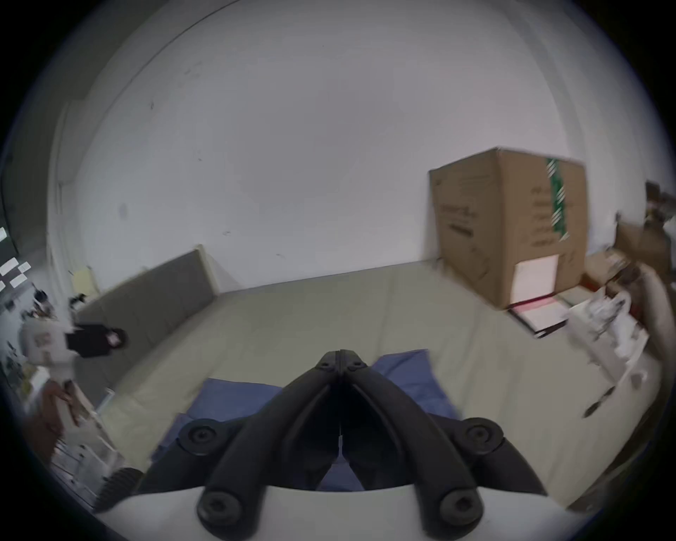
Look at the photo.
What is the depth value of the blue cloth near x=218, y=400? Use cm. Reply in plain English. Somewhere near 39.5 cm.
